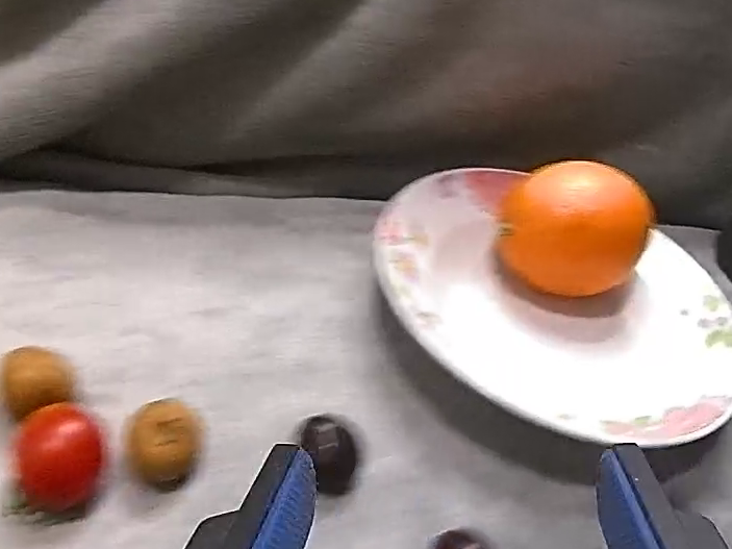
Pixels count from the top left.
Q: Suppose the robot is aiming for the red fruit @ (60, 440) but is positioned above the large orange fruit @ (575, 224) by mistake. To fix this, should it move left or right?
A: left
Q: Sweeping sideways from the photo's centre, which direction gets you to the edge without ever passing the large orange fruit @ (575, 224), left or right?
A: left
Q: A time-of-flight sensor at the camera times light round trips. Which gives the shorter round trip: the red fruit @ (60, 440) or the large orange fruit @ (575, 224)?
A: the red fruit
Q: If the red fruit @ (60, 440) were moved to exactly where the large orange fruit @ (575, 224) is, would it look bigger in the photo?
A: no
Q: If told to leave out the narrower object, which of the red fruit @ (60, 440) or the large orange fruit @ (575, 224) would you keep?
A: the large orange fruit
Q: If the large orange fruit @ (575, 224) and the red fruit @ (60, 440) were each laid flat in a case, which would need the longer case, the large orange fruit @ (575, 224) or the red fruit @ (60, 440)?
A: the large orange fruit
